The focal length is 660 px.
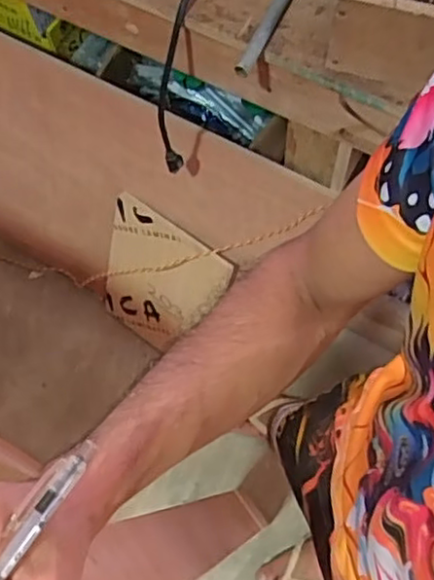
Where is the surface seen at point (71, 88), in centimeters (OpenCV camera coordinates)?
(-26.8, -37.2, 122.2)

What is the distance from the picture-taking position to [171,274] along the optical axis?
1.332m

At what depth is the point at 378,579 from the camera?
465mm

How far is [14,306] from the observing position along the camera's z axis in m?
1.609

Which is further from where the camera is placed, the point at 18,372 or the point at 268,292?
the point at 18,372

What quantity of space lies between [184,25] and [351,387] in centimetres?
51.4

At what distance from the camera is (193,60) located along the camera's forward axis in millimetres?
918

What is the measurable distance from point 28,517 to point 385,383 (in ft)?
1.161

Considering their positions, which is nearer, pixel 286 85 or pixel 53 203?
pixel 286 85

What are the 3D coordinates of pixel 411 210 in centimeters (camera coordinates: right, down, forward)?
(10.9, -4.4, 36.6)

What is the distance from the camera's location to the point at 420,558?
386mm

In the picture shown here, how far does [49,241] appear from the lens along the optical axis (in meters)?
1.559

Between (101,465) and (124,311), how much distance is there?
117.9 centimetres

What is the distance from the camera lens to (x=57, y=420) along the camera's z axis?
153.6 cm

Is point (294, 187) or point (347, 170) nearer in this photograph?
point (347, 170)

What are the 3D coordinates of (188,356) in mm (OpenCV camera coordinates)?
(-19, 45, 446)

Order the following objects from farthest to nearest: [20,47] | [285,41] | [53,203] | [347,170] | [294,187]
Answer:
1. [53,203]
2. [20,47]
3. [294,187]
4. [347,170]
5. [285,41]

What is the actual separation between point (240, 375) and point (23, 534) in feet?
0.585

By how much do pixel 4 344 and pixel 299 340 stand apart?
124.7cm

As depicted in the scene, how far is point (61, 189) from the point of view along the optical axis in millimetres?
1433

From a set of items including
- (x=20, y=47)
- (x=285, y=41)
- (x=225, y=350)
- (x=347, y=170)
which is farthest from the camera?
(x=20, y=47)

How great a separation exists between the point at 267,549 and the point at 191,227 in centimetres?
68.8

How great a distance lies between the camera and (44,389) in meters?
1.539
